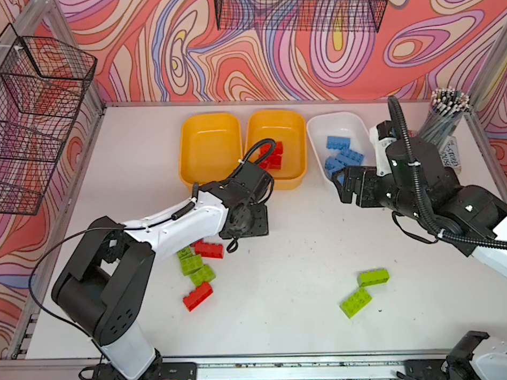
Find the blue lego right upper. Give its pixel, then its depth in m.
(333, 141), 1.109 m
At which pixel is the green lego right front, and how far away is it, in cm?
(352, 307), 83.0 cm
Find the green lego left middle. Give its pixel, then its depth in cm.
(188, 265), 88.2 cm
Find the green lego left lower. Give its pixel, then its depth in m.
(205, 274), 0.866 m
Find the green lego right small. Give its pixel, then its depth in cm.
(379, 276), 86.9 cm
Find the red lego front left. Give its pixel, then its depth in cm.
(196, 298), 82.5 cm
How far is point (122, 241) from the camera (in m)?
0.499
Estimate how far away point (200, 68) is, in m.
1.190
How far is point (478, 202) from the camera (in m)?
0.514
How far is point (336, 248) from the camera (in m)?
0.931
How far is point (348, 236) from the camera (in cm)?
94.7
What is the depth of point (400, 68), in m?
1.199
